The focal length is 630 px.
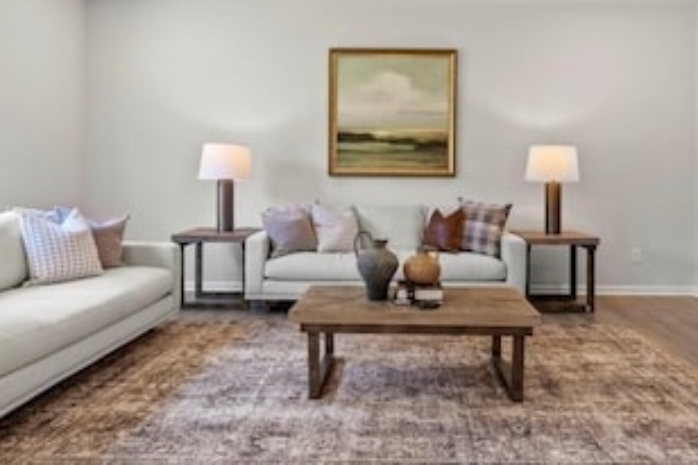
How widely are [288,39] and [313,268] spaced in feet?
7.10

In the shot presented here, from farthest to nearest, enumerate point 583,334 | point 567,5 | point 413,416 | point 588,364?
point 567,5 > point 583,334 > point 588,364 > point 413,416

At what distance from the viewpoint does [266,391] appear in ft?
10.2

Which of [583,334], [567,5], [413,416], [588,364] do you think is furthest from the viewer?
[567,5]

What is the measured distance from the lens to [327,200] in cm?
564

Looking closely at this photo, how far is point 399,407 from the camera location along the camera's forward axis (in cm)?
287

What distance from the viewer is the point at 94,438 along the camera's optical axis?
2585mm

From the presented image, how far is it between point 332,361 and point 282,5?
3475 mm

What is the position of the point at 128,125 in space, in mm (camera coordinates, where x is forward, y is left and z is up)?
(5735, 1928, 950)

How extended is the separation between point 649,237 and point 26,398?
4858 millimetres

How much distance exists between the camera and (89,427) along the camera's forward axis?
270cm

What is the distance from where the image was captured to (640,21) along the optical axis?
5.30 metres

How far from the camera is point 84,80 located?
571 cm

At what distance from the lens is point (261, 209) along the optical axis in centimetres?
567

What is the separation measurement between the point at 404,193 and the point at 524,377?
8.77ft

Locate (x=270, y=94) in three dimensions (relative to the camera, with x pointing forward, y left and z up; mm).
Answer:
(5619, 666, 1228)

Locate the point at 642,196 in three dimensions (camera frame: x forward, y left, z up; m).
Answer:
(5.40, -2.62, 0.32)

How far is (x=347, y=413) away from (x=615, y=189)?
12.3ft

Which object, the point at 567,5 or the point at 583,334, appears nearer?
the point at 583,334

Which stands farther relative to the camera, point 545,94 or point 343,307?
point 545,94

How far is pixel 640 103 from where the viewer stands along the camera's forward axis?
535cm

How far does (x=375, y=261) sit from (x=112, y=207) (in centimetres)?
346
